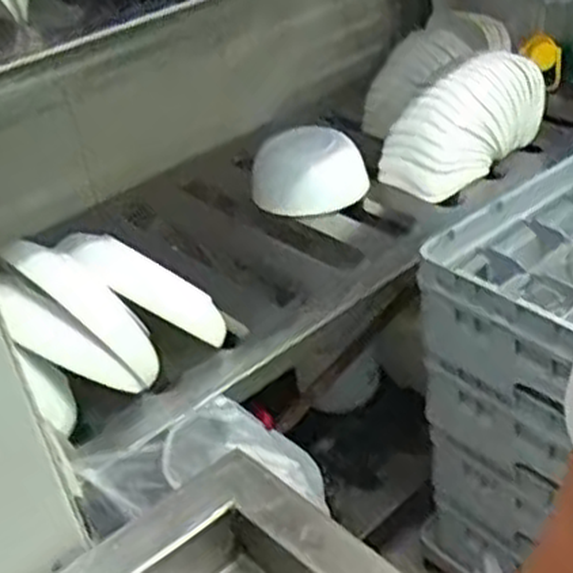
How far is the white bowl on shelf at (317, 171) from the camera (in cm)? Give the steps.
Endpoints: (251, 174), (369, 174)
Physical size: about 17.0 cm
Size in the image = 369 - 251 = 118 px
Focal length: about 900 px
Distance = focal length * physical size / size in the image = 900 * 17.0 / 118 = 129.7 cm
